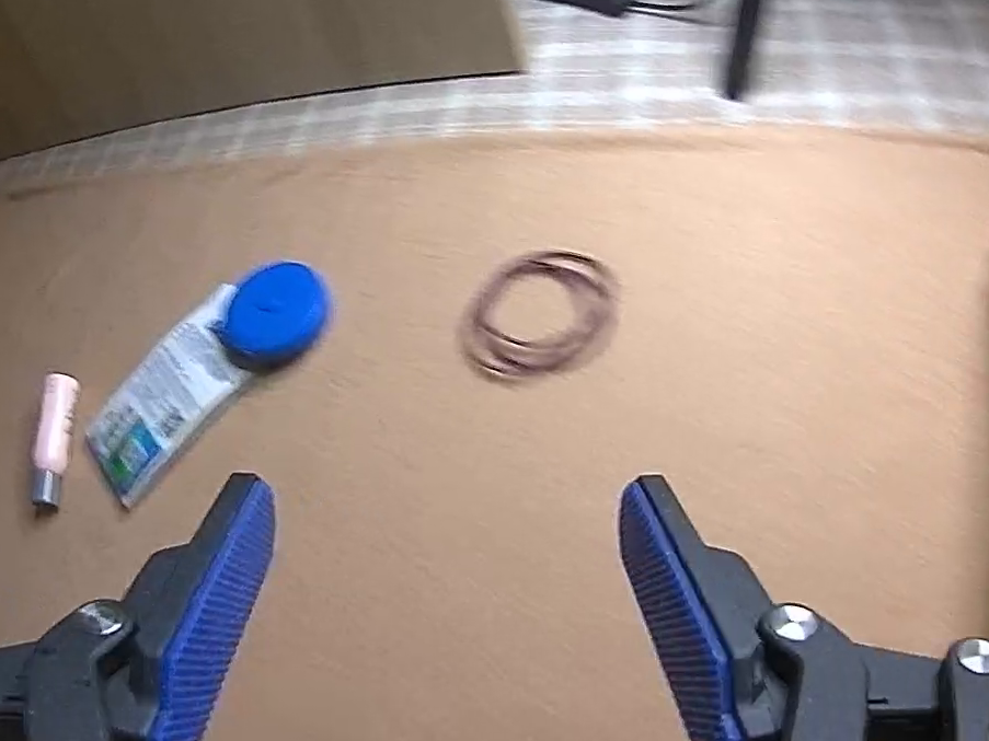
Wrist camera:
Input: If the camera were level and pointing due south, would the blue round lid be toward the west or east?
A: west
B: east
Output: B
Input: If the camera were level and pointing due south, would the blue round lid be toward the west or east?
A: east
B: west
Output: A
